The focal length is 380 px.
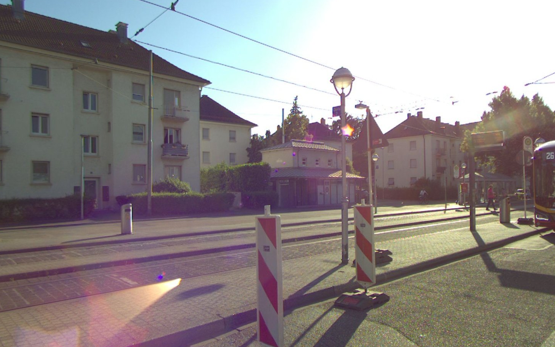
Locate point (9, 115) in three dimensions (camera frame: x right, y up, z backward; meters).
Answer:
(-15.93, 3.32, -21.74)

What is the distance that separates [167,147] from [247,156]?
24.0m

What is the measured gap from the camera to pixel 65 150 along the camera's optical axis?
78.1 ft

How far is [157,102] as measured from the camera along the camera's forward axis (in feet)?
93.6

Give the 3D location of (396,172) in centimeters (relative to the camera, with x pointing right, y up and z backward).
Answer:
(2028, 17, -6631)

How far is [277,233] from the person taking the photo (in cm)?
1285

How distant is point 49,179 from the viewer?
23.1 metres

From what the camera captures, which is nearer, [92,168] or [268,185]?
[92,168]

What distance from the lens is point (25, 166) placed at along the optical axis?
22.2 m

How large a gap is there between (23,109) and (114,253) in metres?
18.4

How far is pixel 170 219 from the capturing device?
68.0ft

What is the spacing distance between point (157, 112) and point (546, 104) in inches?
2283

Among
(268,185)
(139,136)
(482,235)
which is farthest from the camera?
(268,185)

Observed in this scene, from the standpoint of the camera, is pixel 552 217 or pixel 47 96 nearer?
pixel 552 217

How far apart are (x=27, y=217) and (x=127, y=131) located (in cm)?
963

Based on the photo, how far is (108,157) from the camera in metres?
26.2

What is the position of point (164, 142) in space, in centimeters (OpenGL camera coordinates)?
(-858, 227, -2838)

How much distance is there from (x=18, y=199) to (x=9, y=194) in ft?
1.81

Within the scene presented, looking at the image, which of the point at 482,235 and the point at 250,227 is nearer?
the point at 482,235

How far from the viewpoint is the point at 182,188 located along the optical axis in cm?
2621

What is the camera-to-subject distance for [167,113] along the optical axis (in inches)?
1118

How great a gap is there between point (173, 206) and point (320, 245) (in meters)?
15.8

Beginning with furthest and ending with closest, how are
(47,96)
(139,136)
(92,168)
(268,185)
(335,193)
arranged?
(335,193)
(268,185)
(139,136)
(92,168)
(47,96)
